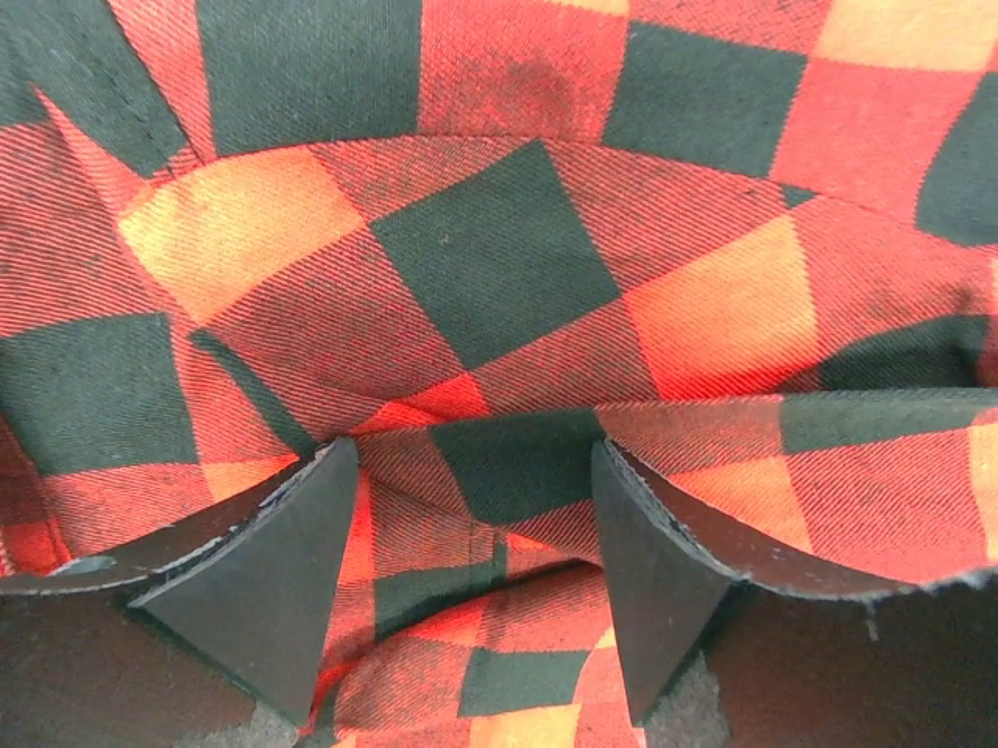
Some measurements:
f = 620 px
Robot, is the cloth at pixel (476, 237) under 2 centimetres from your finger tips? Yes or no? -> No
